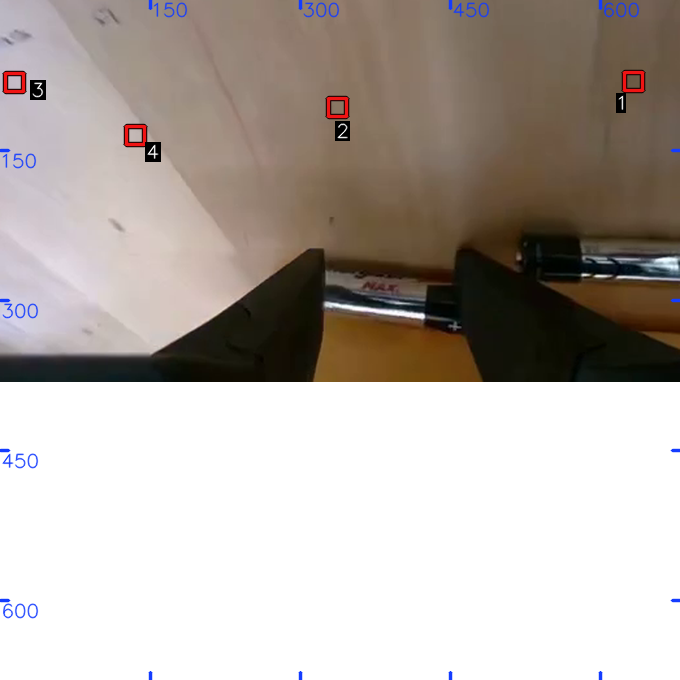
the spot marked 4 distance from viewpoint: 4.2 in
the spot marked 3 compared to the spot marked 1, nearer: the spot marked 1
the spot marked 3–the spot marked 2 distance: 3.1 in
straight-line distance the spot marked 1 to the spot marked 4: 4.2 in
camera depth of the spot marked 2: 3.4 in
